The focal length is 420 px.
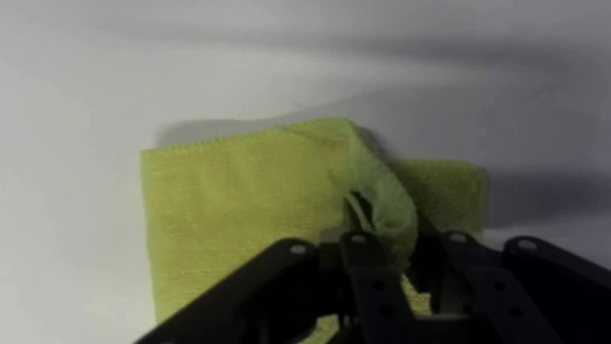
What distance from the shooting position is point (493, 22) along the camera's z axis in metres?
0.16

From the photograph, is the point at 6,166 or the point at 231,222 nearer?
the point at 231,222

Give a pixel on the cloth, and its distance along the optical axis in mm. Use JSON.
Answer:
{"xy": [243, 195], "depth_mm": 177}

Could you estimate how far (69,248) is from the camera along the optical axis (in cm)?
20.9

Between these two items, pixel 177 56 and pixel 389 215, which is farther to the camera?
pixel 177 56

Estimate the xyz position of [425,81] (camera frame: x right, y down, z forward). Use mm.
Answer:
(47, -35, 164)

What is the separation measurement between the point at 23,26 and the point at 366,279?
20.3cm

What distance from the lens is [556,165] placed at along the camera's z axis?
0.16 m

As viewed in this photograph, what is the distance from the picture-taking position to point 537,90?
0.16 metres

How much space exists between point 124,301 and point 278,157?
4.25 inches

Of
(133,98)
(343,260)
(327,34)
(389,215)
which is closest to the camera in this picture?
(343,260)

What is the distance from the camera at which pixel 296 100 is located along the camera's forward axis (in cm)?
17.6

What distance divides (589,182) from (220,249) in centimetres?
14.6

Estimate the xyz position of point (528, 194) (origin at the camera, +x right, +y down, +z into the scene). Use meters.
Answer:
(0.086, 0.009, 0.163)

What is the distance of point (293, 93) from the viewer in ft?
0.58

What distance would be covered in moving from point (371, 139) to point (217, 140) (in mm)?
64

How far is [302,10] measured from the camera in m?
0.17

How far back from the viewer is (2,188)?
21.4 centimetres
